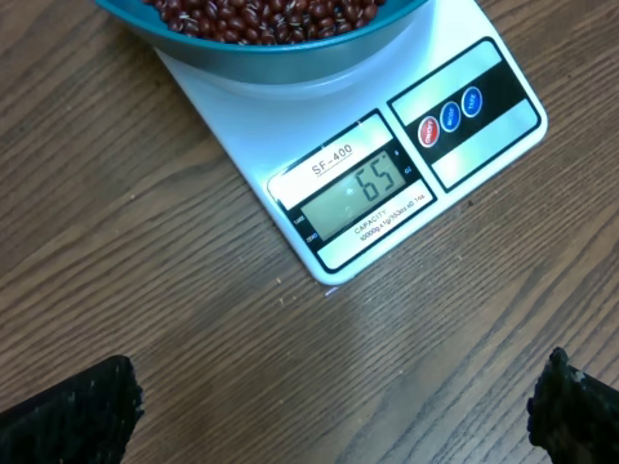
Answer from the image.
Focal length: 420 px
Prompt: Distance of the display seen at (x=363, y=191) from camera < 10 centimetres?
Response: nope

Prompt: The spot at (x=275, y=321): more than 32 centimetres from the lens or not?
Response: nope

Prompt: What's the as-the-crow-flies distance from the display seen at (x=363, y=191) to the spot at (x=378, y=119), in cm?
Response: It's about 4 centimetres.

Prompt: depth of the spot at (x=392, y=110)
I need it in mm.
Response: It's roughly 209 millimetres from the lens.

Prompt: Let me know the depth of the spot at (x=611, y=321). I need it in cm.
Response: The camera is 22 centimetres from the spot at (x=611, y=321).

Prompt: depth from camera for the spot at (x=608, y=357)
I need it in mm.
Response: Its depth is about 218 millimetres.

